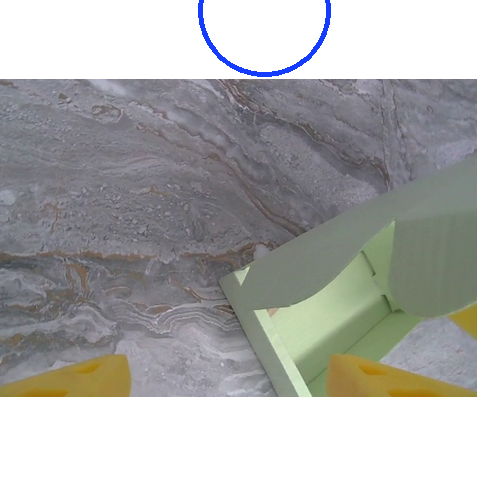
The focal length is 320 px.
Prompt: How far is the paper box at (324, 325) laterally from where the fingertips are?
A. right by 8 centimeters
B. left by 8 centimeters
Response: A

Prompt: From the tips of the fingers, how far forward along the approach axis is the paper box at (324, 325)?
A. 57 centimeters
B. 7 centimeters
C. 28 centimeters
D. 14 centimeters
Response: D

